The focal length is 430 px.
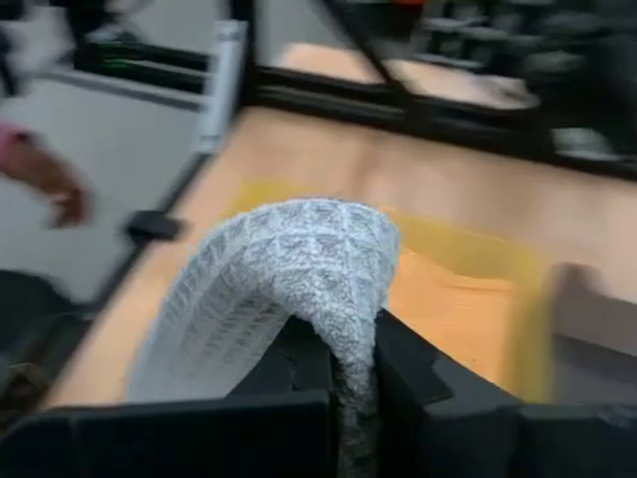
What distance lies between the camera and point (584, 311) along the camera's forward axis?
33.7cm

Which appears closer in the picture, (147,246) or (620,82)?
(620,82)

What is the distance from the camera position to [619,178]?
0.49m

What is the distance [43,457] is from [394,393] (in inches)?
1.95

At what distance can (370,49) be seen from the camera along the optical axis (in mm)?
463

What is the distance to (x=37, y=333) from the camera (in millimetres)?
298

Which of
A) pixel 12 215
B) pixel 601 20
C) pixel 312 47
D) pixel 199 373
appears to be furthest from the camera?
pixel 12 215

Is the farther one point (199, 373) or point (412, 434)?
point (199, 373)

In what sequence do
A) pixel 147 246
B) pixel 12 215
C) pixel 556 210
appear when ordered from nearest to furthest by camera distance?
pixel 147 246, pixel 556 210, pixel 12 215

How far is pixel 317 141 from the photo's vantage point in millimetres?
506

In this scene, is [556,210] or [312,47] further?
[312,47]

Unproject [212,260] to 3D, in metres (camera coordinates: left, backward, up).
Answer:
(0.026, -0.103, -0.005)

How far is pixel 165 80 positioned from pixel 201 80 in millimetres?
55

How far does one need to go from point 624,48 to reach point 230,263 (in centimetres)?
28.4

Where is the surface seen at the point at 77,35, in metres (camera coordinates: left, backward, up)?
(0.313, -0.543, 0.264)

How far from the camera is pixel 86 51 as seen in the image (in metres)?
0.56

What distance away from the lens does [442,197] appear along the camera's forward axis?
1.498ft

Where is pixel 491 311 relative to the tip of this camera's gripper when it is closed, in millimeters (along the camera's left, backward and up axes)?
(-122, -215, -35)

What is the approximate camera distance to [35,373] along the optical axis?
0.942 ft

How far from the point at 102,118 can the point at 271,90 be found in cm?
158.4

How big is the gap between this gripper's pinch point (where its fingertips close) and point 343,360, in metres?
0.04

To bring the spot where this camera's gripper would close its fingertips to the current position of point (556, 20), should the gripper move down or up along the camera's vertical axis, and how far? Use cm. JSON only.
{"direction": "up", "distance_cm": 15.5}

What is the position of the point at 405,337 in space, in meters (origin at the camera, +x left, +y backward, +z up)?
(-0.016, -0.080, -0.019)

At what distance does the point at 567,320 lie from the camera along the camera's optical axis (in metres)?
0.35

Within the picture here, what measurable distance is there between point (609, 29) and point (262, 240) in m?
0.28

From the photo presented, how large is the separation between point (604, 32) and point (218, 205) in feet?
1.10

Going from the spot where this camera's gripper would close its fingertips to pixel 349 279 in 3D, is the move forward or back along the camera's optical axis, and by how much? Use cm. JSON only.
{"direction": "back", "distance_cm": 3.0}
